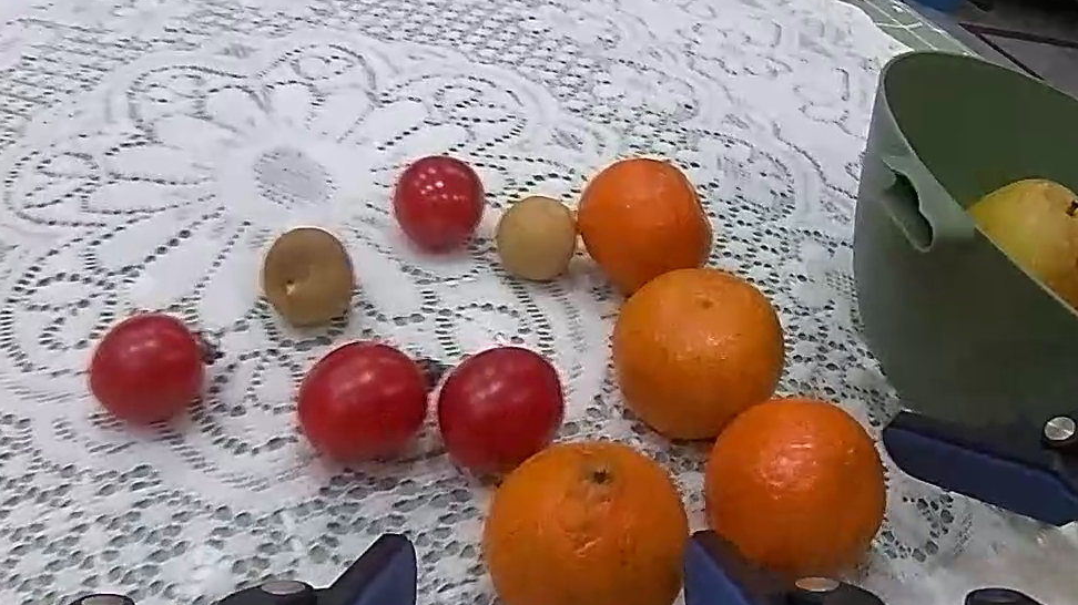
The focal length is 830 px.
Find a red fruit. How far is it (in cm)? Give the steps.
Pixel: (499, 407)
Opposite edges: (442, 437), (558, 379)
Size in pixels = √((558 - 442)² + (437 - 379)²) = 130 px
Real size ≈ 3.2 cm
Distance = focal length · real size / size in pixels = 830 · 3.2 / 130 = 20.4 cm
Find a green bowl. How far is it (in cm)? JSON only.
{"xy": [974, 341], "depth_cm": 19.7}
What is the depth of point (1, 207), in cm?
24.3
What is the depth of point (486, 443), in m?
0.192
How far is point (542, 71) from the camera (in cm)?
37.2
